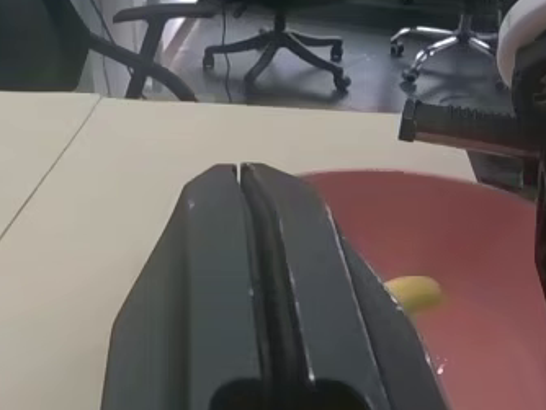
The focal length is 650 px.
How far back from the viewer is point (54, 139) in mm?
611

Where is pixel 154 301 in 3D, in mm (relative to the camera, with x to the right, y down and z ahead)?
(-13, 10, 69)

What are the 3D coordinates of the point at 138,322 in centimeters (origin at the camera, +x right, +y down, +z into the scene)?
(-1.4, 1.2, 6.8)

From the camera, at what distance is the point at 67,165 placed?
1.872 feet

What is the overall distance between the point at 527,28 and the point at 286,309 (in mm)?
196

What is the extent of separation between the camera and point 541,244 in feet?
0.674

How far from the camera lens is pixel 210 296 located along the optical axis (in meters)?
0.066

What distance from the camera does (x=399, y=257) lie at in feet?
0.943

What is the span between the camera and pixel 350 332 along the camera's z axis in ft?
0.213

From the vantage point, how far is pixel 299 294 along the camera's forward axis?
66 mm

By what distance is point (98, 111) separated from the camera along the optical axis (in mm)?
673

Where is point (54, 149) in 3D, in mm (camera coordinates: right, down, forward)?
(-207, -52, 594)

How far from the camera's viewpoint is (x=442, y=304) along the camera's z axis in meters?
0.276
